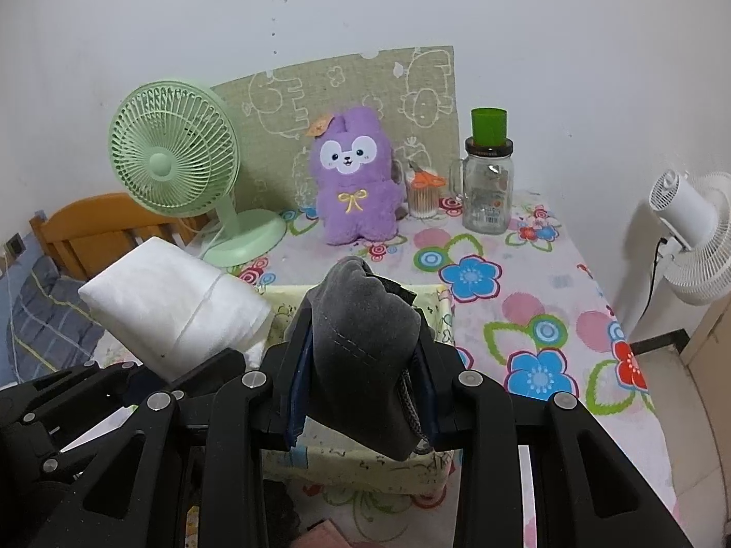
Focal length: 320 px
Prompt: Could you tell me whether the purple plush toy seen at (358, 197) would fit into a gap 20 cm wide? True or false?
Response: true

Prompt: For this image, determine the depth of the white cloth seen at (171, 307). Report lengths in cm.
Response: 12.8 cm

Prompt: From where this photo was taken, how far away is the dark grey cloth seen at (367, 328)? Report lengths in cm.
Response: 8.8 cm

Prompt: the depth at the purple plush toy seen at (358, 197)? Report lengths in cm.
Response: 47.3 cm

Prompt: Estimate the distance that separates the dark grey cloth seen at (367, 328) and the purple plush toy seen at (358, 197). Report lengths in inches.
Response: 15.5 in

